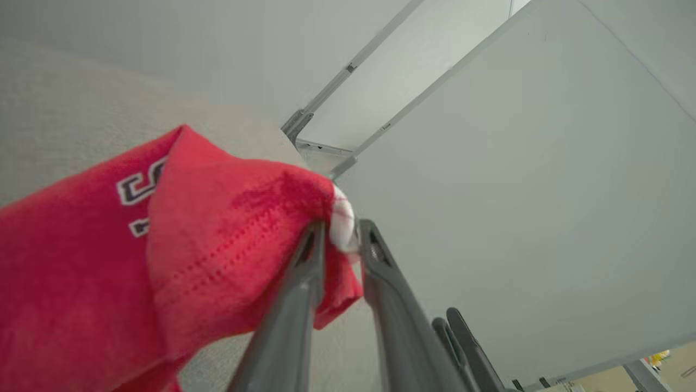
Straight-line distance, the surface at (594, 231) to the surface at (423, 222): 54.7 centimetres.
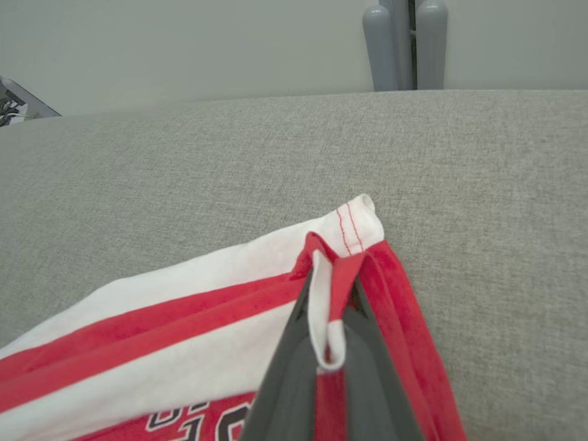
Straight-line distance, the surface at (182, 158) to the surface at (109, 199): 5.7 centimetres.
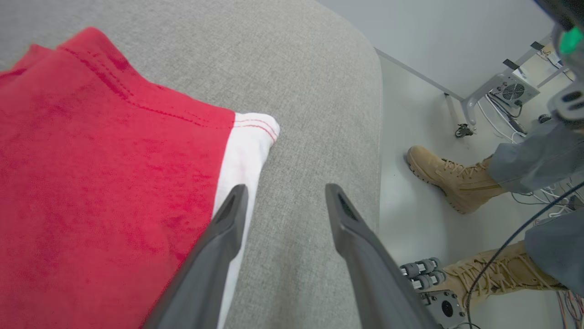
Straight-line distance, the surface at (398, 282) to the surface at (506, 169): 70.5 centimetres.
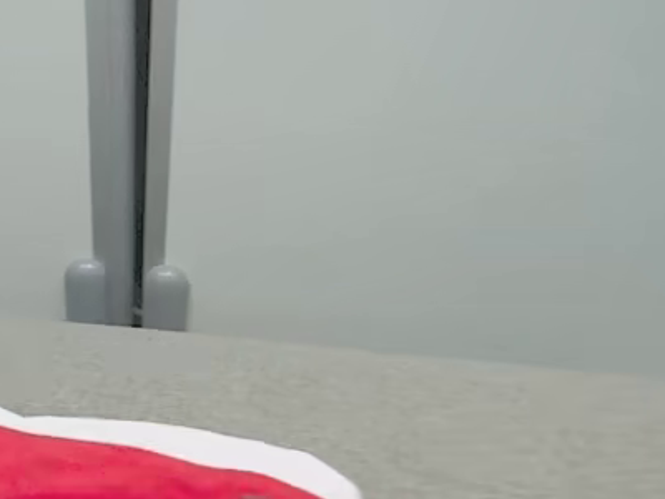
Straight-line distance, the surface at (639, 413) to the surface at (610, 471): 5.3 centimetres.
